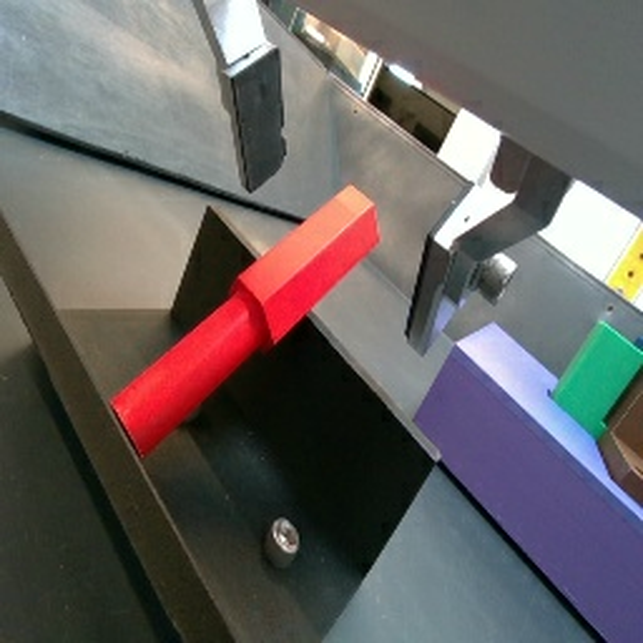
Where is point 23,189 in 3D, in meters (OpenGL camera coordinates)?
(-0.146, 0.049, -0.195)

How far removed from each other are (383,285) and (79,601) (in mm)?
468

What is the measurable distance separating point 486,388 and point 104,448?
0.207m

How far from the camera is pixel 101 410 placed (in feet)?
0.253

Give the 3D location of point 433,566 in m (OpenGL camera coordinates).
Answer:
(0.052, -0.081, -0.171)

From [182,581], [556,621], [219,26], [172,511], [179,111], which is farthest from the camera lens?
[179,111]

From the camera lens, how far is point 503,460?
0.223m

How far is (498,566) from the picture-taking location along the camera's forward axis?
202 millimetres

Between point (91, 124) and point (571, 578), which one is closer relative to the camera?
point (571, 578)

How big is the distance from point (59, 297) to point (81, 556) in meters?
0.090

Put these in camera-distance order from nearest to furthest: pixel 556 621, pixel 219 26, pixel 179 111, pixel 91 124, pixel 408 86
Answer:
pixel 219 26 → pixel 556 621 → pixel 91 124 → pixel 179 111 → pixel 408 86

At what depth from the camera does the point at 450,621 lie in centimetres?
15.3

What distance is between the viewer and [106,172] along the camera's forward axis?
26.7 cm

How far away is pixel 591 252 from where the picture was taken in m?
0.555

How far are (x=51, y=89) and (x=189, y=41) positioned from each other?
0.151m

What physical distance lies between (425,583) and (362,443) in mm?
66

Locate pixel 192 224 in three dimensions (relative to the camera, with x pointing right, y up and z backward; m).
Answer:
(-0.091, 0.054, -0.291)

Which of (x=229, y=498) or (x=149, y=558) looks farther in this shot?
(x=229, y=498)

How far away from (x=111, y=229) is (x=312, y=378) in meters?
0.146

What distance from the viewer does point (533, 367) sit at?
0.359 m

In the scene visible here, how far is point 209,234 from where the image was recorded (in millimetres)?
167

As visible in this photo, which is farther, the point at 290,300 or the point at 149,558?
the point at 290,300

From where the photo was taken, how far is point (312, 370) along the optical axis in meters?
0.141
